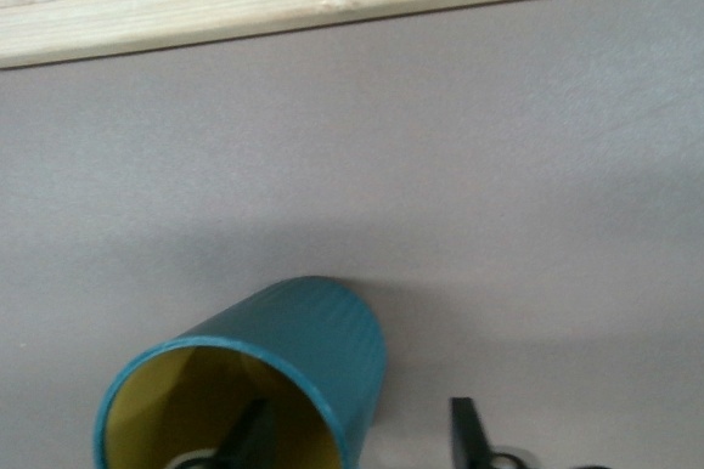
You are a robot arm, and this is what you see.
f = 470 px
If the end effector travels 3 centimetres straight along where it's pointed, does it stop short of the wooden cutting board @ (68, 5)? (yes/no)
Yes.

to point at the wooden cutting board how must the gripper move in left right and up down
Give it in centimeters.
12.7 centimetres left and 15.8 centimetres up.

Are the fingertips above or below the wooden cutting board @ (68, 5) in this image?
Below.

